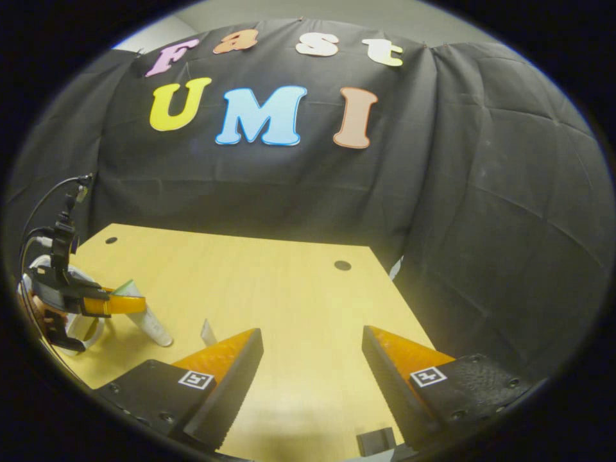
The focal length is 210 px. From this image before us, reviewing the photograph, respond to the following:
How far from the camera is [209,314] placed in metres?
0.36

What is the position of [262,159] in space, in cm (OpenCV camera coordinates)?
(-19.6, -35.1, 82.8)

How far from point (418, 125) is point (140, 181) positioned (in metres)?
1.47

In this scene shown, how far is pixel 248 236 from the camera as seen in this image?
0.93 m

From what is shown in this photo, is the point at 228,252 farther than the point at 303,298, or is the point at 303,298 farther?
the point at 228,252

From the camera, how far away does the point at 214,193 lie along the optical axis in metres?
0.84

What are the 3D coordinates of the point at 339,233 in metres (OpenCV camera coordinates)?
(0.154, 0.016, 0.986)

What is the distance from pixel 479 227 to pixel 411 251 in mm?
437

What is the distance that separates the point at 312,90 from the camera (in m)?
0.75

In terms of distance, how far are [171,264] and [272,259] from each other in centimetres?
30.6

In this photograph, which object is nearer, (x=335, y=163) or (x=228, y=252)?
(x=228, y=252)

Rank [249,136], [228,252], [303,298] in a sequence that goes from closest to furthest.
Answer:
[303,298], [228,252], [249,136]

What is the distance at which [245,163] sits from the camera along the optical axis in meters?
0.82

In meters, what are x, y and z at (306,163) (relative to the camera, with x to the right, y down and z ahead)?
(-0.008, -0.336, 0.865)

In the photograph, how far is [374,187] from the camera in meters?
0.94

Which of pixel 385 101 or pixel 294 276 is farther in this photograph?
pixel 385 101

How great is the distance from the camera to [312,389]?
0.773 ft

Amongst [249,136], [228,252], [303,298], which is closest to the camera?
[303,298]

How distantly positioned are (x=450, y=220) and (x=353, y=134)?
0.64m

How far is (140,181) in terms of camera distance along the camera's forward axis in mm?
753

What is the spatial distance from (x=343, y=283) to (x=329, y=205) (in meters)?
0.50

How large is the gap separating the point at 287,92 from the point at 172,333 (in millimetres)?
1065

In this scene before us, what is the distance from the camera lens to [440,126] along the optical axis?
80.3cm
